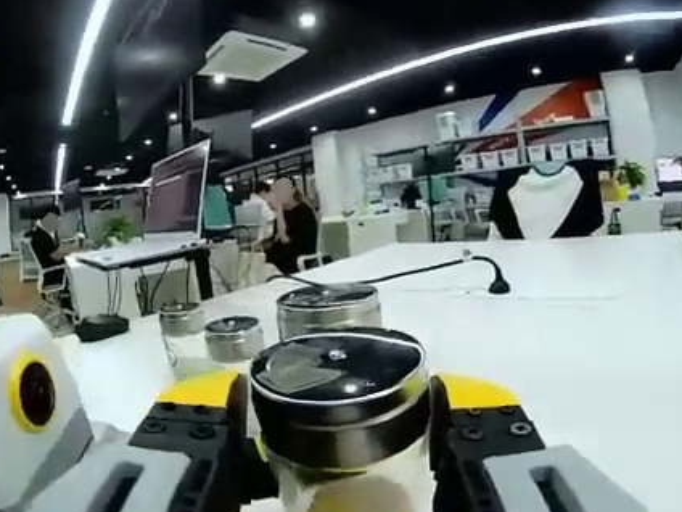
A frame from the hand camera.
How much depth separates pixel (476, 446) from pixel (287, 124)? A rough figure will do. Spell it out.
five hundred thirty-five centimetres

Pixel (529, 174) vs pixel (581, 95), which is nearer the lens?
pixel (529, 174)

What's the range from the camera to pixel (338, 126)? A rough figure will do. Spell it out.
five hundred forty-four centimetres

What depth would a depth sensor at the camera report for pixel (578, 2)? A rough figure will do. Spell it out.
two hundred twenty-two centimetres

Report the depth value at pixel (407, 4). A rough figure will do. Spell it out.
two hundred sixty-three centimetres

